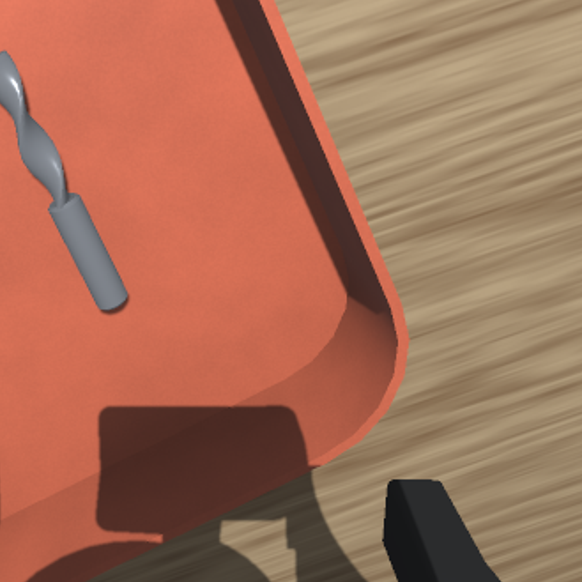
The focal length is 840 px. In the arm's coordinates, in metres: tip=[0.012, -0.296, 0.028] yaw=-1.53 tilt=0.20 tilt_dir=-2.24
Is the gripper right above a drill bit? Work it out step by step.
Drill bit: at (52, 176)
Spot straight below the gripper: (70, 211)
Offset right in the picture ≈ -0.005 m
Offset up in the picture ≈ 0.009 m
Picture right, in the arm's axes = (cos(yaw), sin(yaw)) = (cos(-1.53), sin(-1.53)) = (0.041, -0.999)
Picture up, in the arm's axes = (-sin(yaw), cos(yaw)) = (0.999, 0.041)
Move = offset right × picture right + offset up × picture up = -0.005 × (0.041, -0.999) + 0.009 × (0.999, 0.041) = (0.009, 0.005) m
Goal = tip + move = (0.012, -0.296) + (0.009, 0.005) = (0.021, -0.291) m
Length of the move = √(0.009² + 0.005²) = 0.010 m
Lined up (within 0.02 m)? 0.010 < 0.02, so yes
